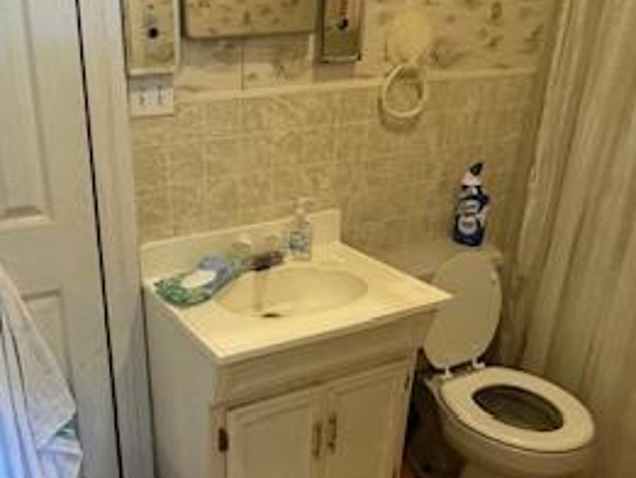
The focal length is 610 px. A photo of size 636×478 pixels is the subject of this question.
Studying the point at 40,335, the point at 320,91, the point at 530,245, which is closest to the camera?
the point at 40,335

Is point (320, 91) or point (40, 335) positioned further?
point (320, 91)

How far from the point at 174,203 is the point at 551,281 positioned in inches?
49.0

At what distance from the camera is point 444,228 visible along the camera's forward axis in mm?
2202

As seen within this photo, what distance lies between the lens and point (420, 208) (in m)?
2.10

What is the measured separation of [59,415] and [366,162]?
1.14 meters

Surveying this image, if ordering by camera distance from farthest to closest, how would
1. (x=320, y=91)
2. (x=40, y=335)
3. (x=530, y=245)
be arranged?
(x=530, y=245) → (x=320, y=91) → (x=40, y=335)

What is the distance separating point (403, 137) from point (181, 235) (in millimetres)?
766

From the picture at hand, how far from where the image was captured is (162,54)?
1.42 metres

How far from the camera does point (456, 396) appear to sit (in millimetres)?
1853

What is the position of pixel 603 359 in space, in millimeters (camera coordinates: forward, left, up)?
(1976, -805, -376)

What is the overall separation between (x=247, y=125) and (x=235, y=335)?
0.60 m

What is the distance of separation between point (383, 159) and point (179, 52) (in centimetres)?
74

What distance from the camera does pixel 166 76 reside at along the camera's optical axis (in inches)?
57.2

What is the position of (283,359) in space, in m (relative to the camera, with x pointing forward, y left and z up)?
(1.32, 0.09, -0.27)

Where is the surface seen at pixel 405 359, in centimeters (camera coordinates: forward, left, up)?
(159, -20, -32)

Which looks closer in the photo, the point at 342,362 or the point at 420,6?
the point at 342,362

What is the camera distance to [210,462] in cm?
135

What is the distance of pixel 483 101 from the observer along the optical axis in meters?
2.14

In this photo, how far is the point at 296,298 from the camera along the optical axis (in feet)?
5.59

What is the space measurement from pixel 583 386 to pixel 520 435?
44 cm

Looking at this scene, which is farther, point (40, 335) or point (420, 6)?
point (420, 6)

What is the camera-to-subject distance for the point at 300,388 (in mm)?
1408
